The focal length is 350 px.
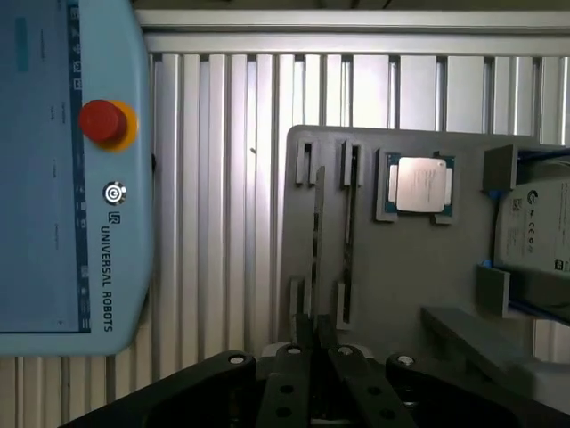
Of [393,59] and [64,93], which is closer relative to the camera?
[64,93]

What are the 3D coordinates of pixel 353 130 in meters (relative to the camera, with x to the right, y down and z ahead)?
(0.056, -0.071, 0.287)

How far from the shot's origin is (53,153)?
0.263 metres

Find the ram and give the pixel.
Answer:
[319, 249]

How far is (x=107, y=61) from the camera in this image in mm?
253

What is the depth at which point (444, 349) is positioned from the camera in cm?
28.9

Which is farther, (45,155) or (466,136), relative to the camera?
(466,136)

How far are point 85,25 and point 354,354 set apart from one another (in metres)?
0.286

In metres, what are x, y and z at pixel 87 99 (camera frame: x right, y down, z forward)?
(-0.144, -0.087, 0.254)

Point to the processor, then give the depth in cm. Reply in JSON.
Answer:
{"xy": [421, 184], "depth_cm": 27.2}

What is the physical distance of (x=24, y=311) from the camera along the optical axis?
26.8 centimetres

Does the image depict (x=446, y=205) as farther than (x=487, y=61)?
No

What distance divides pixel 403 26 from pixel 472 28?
0.058 m

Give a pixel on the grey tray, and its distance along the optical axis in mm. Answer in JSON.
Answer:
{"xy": [401, 267], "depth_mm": 287}

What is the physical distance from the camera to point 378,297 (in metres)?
0.288

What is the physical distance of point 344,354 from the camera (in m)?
0.109

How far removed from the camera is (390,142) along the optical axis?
286 millimetres

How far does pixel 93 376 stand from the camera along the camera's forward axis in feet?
0.991

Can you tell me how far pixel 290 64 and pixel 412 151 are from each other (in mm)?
125

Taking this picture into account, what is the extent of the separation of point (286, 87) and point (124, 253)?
0.185m
